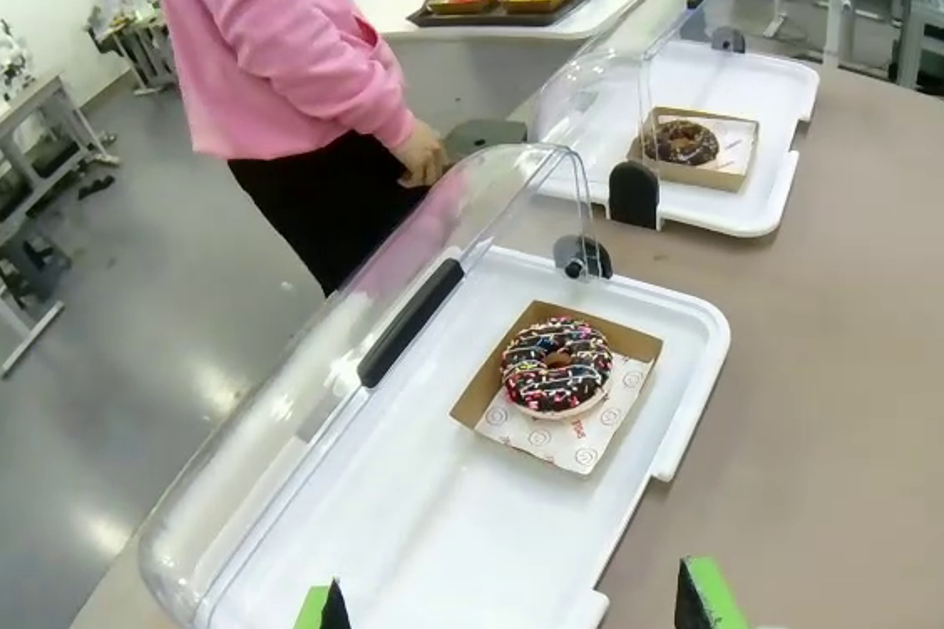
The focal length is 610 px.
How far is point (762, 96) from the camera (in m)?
0.737
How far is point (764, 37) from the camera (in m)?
2.577
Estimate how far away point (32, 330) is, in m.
2.468
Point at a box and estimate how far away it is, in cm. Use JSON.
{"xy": [571, 442], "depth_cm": 47.6}
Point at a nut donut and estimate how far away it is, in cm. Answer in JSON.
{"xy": [556, 362], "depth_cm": 49.7}
